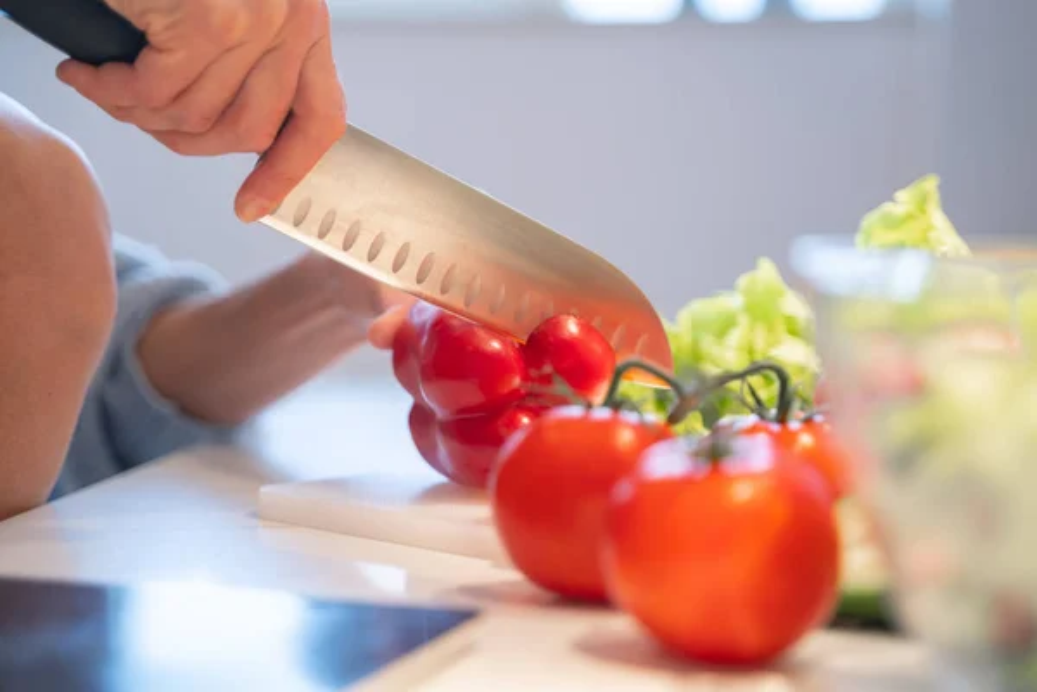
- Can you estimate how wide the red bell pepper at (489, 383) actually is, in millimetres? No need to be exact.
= 86
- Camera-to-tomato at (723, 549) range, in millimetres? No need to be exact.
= 653
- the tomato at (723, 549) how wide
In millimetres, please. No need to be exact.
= 75
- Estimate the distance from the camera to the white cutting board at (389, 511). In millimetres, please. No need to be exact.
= 854
